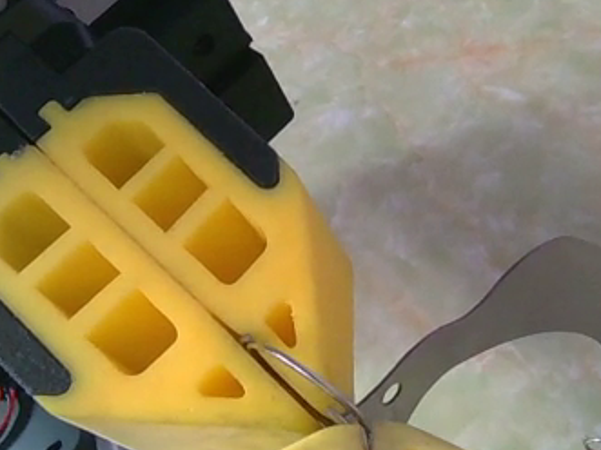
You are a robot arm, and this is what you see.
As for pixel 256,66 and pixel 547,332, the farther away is pixel 547,332.
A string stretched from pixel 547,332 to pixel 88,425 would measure 24 cm.
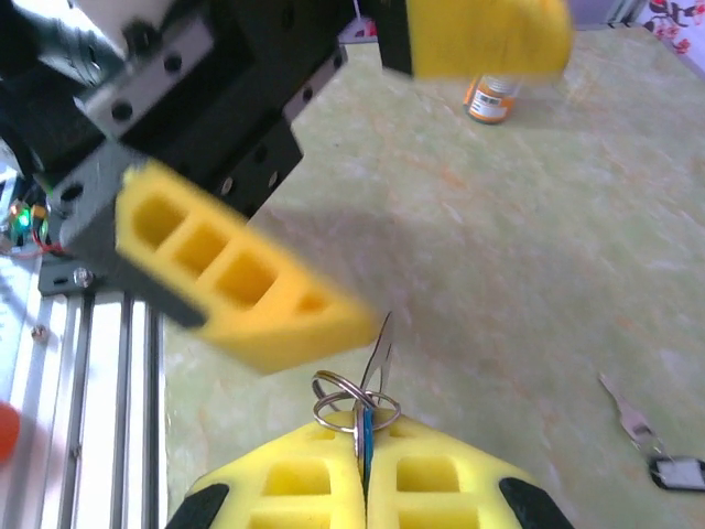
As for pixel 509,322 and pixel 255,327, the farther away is pixel 509,322.
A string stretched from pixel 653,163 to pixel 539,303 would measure 26 cm.
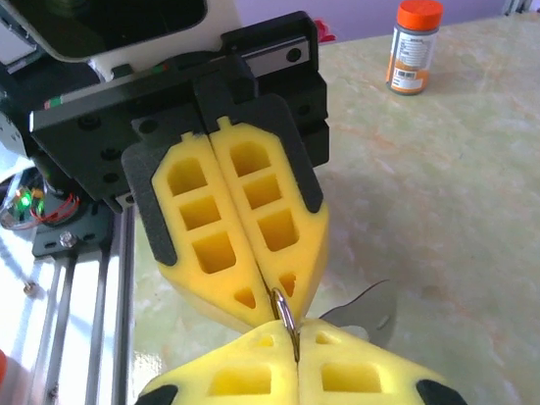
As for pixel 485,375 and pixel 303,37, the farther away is pixel 485,375.
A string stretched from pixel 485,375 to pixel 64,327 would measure 33 cm.
